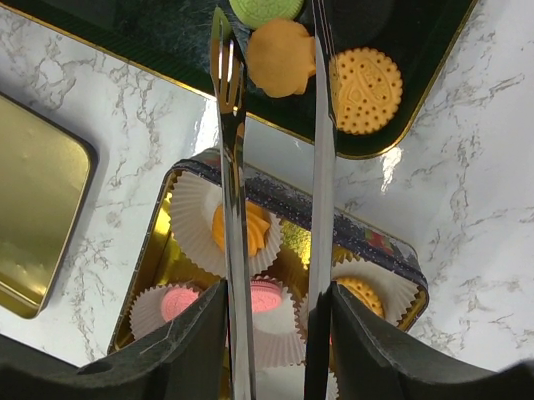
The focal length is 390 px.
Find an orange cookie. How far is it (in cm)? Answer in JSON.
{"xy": [369, 100], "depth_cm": 22.4}
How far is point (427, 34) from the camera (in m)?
0.215
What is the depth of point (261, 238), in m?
0.261
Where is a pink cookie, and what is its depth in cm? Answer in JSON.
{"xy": [178, 299], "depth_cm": 30.5}
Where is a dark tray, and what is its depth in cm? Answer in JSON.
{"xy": [162, 35], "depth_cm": 24.1}
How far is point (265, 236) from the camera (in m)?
0.267
